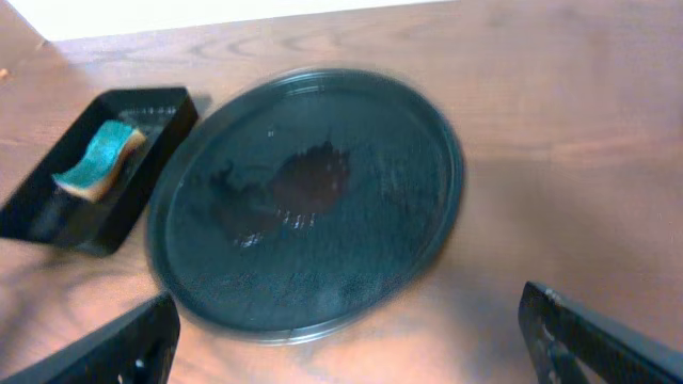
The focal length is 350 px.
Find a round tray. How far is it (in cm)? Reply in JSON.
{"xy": [306, 196], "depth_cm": 38.7}
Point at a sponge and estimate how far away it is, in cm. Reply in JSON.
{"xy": [86, 181], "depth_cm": 45.4}
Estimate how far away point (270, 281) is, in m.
0.338
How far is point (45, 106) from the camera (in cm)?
66.7
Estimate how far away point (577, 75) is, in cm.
39.8
